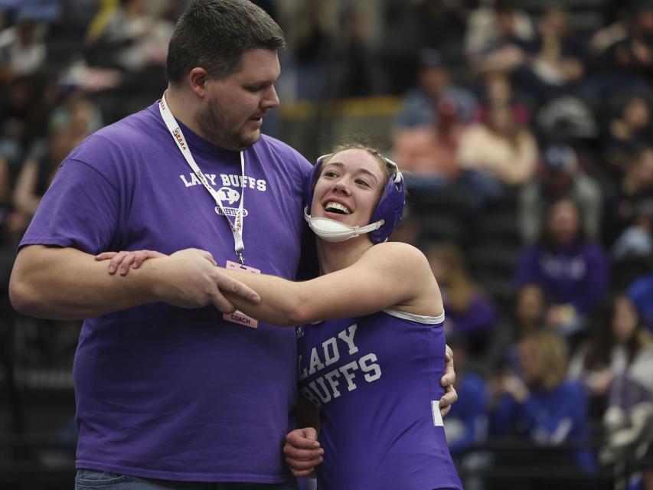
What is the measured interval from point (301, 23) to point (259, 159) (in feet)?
60.8

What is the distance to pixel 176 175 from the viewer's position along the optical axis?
694cm

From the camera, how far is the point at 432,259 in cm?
1788

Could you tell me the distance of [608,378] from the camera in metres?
16.3

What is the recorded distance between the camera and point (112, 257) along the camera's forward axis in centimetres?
633

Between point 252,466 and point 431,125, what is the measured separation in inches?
610

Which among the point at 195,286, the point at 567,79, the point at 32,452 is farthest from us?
the point at 567,79

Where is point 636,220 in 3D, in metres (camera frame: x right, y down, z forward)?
(2.58, -0.21, 19.90)

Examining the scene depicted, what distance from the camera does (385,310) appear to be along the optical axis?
7239mm

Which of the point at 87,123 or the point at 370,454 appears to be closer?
the point at 370,454

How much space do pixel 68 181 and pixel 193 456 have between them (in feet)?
2.74

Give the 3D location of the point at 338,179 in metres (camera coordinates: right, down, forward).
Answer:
(0.04, -0.20, 7.44)

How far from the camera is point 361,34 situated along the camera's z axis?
25.6 metres

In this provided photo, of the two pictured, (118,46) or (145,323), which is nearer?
(145,323)

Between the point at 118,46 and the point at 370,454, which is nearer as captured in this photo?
the point at 370,454

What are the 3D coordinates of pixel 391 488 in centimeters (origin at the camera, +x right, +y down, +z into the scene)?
(19, 71, 696)

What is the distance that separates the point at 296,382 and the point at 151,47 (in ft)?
55.4

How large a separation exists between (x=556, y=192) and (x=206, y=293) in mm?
14013

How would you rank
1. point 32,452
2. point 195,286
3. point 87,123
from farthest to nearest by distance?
point 87,123, point 32,452, point 195,286

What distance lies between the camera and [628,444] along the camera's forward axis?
14217 millimetres

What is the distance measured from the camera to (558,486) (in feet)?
46.5

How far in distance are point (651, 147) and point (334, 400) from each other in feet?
47.8

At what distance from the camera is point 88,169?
21.8 ft
